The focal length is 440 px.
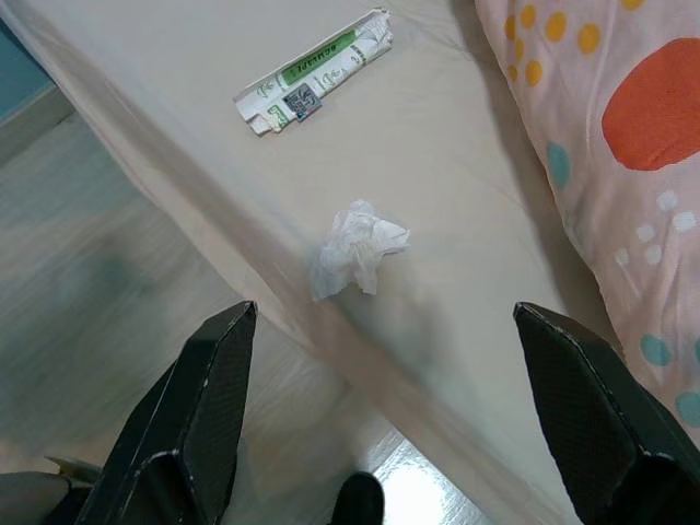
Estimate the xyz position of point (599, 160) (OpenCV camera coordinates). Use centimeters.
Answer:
(12.7, -5.1, 22.7)

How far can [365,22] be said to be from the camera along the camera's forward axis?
15.23 inches

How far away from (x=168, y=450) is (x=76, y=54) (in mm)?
493

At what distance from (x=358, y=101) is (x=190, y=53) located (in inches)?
6.46

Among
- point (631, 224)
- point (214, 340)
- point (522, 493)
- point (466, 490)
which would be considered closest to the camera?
point (214, 340)

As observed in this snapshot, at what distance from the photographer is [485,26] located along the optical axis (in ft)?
1.071

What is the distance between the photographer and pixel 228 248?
50.4 centimetres

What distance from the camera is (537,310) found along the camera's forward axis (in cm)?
10.4

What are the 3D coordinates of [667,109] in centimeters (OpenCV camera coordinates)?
(14.5, -6.8, 20.3)

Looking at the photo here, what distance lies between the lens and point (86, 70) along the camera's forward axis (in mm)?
439

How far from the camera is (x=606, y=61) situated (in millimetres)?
230

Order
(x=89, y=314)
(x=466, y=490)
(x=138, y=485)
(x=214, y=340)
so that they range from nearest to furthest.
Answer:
(x=138, y=485) < (x=214, y=340) < (x=466, y=490) < (x=89, y=314)

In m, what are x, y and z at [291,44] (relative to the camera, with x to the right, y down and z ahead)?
(-0.051, -0.189, 0.393)

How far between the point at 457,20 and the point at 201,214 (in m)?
0.318

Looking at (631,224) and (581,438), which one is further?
(631,224)

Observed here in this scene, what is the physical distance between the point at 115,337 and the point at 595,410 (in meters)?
0.884

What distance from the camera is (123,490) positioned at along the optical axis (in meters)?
0.061

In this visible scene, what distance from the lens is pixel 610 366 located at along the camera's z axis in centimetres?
7.9

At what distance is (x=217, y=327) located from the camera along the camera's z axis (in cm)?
9.2

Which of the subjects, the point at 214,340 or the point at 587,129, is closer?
the point at 214,340

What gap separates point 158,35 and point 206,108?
0.103 m

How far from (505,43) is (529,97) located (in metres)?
0.050

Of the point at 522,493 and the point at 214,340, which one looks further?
the point at 522,493
